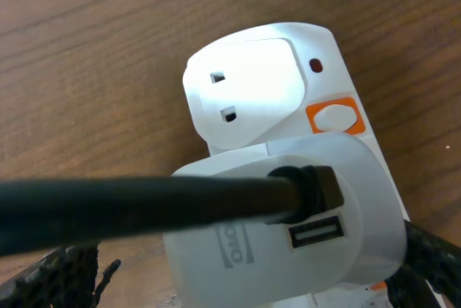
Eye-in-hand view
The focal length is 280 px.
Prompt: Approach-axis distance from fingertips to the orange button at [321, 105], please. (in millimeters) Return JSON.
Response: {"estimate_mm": 37}

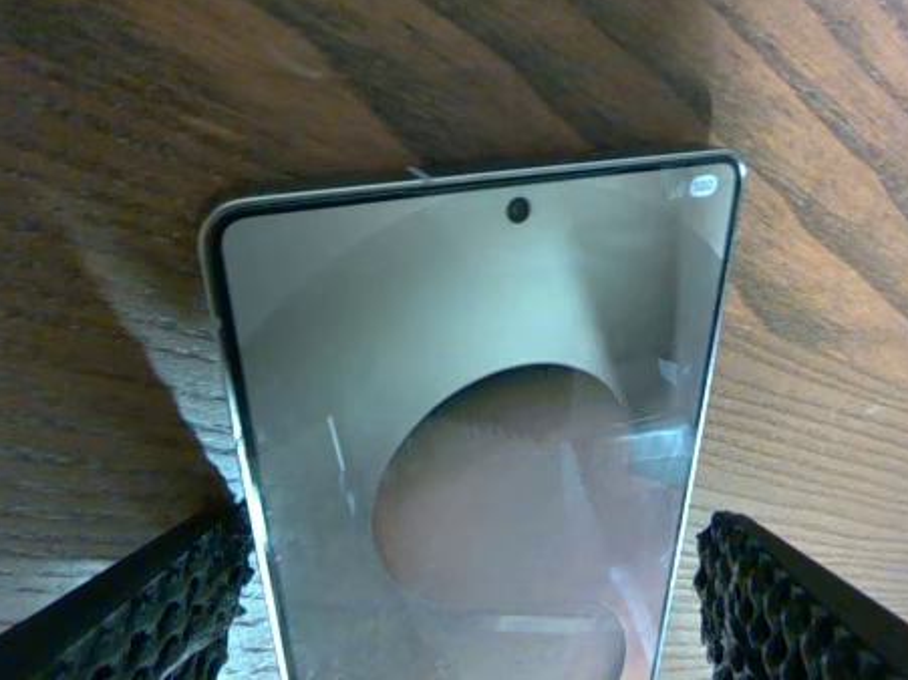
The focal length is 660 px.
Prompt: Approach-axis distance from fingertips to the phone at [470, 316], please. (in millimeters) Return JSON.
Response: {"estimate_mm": 15}

